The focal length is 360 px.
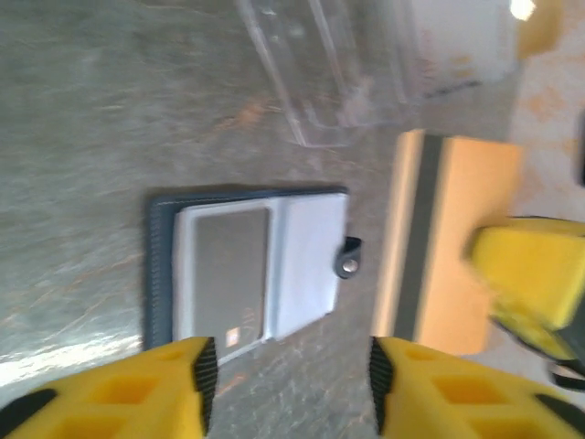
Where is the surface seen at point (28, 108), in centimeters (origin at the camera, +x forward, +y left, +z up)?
(12.6, 9.2, 4.0)

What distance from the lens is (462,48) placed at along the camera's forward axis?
0.639 ft

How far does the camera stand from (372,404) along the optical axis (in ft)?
1.362

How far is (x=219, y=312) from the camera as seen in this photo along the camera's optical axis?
199mm

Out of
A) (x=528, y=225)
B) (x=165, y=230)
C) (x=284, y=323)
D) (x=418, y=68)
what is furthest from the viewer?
(x=284, y=323)

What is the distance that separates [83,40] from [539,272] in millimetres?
187

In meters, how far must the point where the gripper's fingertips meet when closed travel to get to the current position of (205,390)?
0.024

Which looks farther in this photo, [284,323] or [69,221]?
[284,323]

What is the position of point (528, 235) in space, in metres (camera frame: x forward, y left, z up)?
(0.129, -0.087, -0.005)

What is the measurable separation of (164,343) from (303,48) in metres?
0.184

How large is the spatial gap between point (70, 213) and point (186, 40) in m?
0.091

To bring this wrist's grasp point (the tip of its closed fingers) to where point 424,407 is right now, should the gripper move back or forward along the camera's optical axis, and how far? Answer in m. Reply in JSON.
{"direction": "back", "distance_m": 0.031}

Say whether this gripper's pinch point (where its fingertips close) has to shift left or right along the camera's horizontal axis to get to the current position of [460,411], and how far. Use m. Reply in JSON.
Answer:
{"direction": "right", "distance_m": 0.027}

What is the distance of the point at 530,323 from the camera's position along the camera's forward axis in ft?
0.460

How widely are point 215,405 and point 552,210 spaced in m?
0.618

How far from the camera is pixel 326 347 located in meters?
0.312

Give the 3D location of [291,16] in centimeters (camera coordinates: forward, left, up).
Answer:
(20.3, -0.2, 11.6)

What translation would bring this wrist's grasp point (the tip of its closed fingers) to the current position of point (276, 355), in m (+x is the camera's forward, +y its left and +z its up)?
(0.168, 0.010, -0.064)

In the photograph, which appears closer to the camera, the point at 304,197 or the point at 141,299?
the point at 141,299

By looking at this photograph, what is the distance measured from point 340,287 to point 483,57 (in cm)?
19.4

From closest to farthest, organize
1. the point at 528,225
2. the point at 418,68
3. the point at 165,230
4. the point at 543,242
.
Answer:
the point at 543,242 < the point at 528,225 < the point at 165,230 < the point at 418,68

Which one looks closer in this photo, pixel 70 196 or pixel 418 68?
pixel 70 196

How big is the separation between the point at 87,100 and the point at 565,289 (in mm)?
188

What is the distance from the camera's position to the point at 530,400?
0.199 ft

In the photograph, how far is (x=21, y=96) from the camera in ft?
0.407

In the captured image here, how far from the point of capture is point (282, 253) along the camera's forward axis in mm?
230

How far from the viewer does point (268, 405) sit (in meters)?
0.268
